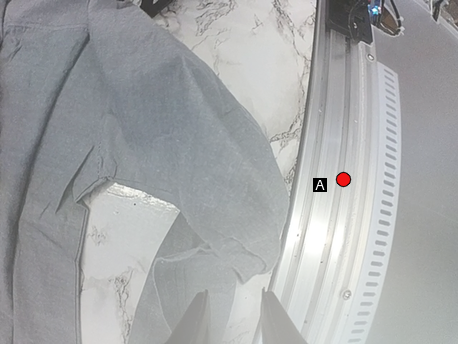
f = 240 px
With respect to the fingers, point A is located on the right.
